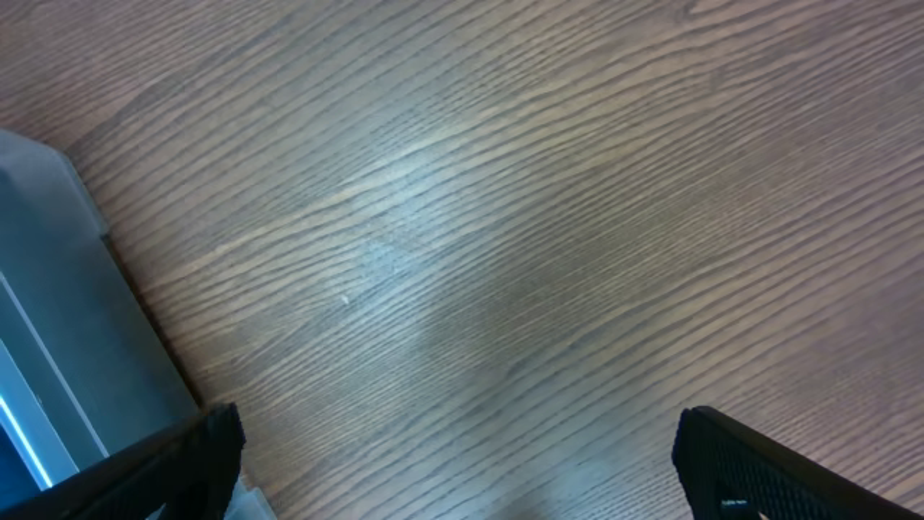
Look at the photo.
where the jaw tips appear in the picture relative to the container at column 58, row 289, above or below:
below
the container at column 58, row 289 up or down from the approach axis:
down
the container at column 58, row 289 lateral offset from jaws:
21.4 cm left
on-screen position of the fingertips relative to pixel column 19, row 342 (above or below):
below
